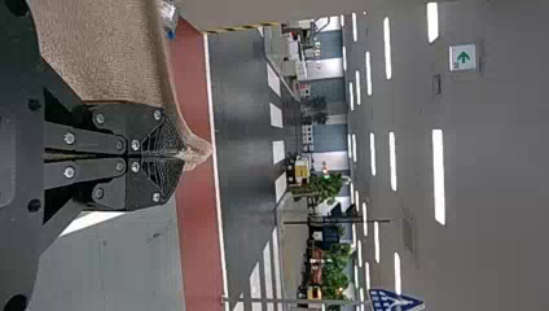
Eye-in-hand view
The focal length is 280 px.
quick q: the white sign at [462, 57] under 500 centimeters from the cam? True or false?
true
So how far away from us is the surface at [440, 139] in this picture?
360.5 centimeters
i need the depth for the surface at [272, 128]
673.8 centimeters
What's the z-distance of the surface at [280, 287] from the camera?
625.9 centimeters
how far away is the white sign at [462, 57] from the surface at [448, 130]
103.7 centimeters
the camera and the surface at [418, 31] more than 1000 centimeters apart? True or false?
false
